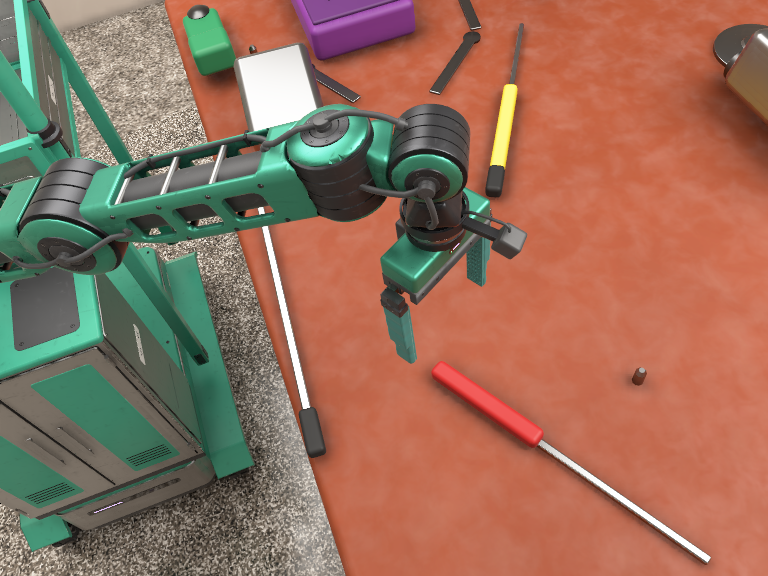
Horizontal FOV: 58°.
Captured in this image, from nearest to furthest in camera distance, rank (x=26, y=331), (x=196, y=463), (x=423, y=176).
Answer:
(x=423, y=176) < (x=26, y=331) < (x=196, y=463)

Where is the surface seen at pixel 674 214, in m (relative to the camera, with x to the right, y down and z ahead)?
(0.472, -0.119, 1.132)

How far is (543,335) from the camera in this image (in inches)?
40.78

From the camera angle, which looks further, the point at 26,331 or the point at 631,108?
the point at 631,108

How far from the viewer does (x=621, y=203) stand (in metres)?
1.156

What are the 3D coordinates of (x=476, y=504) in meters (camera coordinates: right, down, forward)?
(0.121, 0.283, 0.909)

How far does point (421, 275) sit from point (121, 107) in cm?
228.1

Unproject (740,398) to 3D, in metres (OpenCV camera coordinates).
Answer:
(0.486, 0.151, 0.949)

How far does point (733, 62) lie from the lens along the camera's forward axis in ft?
4.059

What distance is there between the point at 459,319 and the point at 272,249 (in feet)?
1.110

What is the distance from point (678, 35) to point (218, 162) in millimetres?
1080

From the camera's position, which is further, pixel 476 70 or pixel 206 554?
pixel 206 554

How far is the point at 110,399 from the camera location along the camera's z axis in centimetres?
124.5

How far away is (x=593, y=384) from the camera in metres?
0.984

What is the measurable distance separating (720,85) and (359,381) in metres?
0.870

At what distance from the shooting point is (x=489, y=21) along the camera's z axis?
146.0 centimetres

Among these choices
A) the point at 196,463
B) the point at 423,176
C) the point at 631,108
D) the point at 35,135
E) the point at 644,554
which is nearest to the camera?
the point at 423,176

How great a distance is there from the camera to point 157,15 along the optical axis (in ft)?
9.613

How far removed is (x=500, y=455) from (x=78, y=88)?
3.769ft

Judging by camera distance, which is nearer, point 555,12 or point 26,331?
point 26,331

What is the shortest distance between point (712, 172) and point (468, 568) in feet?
2.517

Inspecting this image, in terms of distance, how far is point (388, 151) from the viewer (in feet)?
2.020

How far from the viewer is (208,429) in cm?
168.6
